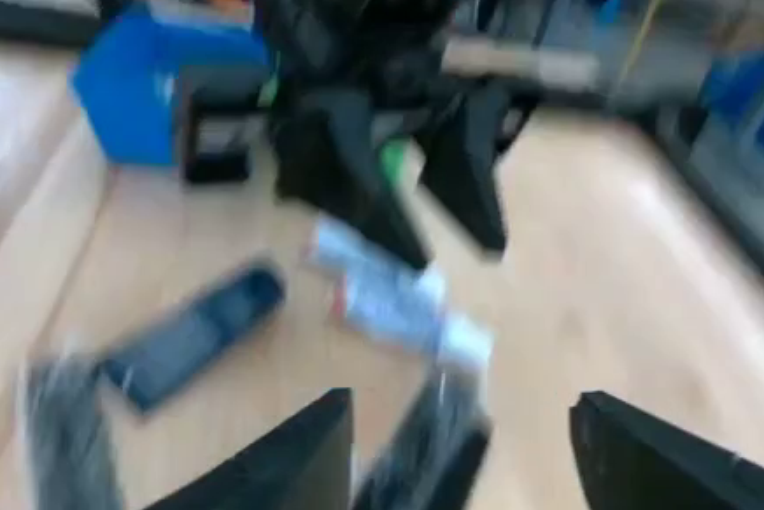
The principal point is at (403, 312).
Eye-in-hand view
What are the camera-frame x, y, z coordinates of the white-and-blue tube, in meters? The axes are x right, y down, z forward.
[-0.008, -0.007, 0.338]
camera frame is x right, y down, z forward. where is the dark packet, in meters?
[-0.108, 0.012, 0.288]
